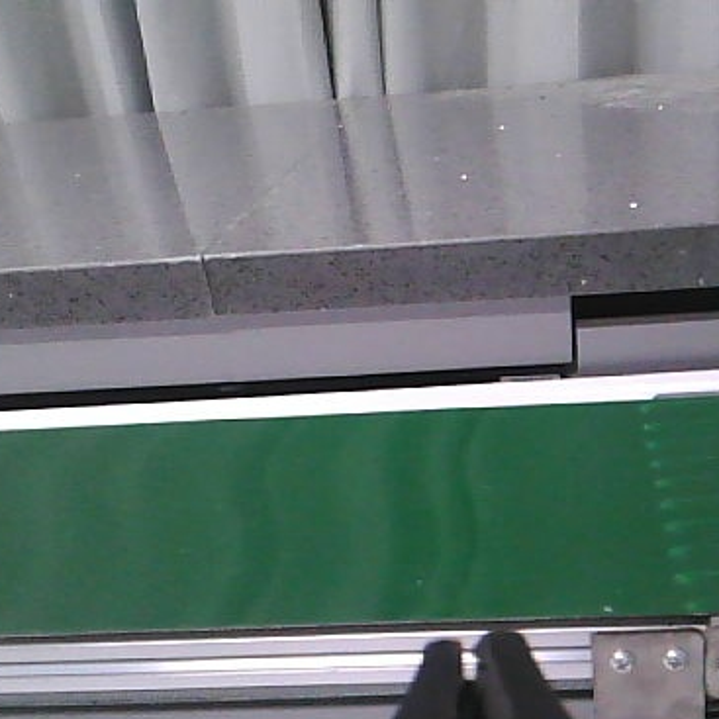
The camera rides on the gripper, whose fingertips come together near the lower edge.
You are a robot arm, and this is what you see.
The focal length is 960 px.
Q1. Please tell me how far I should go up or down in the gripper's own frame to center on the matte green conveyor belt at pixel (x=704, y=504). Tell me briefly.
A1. You'd move 69 millimetres down.

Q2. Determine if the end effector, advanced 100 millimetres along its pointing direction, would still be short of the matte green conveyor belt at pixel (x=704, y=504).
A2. Yes

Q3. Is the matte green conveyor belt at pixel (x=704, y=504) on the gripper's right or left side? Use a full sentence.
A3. In this image, the matte green conveyor belt at pixel (x=704, y=504) sits on the gripper's right.

